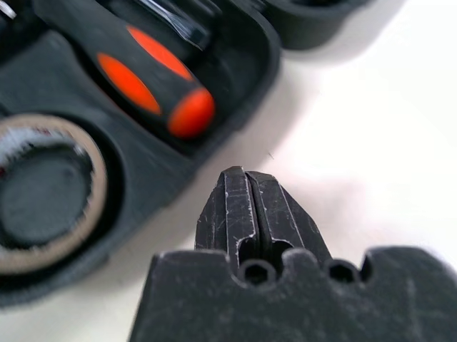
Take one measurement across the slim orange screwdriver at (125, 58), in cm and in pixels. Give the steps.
True size ≈ 2.6 cm
Edge pixels: (106, 78), (148, 35)
Size in pixels = √((148 − 106)² + (78 − 35)²) = 60 px
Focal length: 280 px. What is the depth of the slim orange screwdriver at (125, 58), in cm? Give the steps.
Distance from the camera = focal length × true size ÷ size in pixels = 280 × 2.6 ÷ 60 = 12.1 cm
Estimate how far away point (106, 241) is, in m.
0.104
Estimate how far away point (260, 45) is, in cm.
12.6
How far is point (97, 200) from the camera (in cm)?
10.4
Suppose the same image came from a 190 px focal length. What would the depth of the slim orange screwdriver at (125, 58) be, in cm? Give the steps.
Distance from the camera = focal length × true size ÷ size in pixels = 190 × 2.6 ÷ 60 = 8.2 cm
